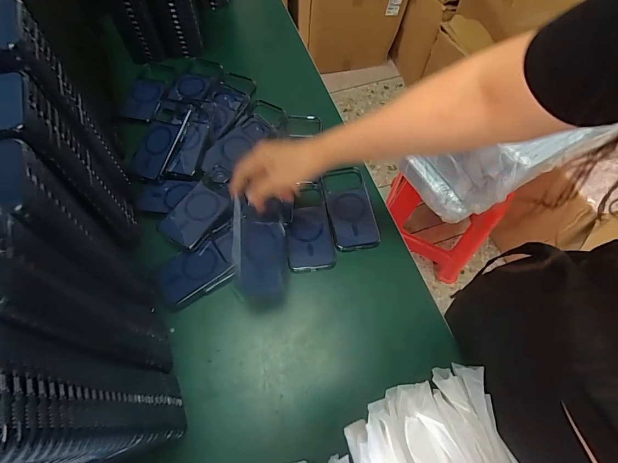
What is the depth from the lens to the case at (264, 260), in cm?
52.9
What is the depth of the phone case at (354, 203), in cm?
56.9
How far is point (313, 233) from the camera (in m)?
0.545
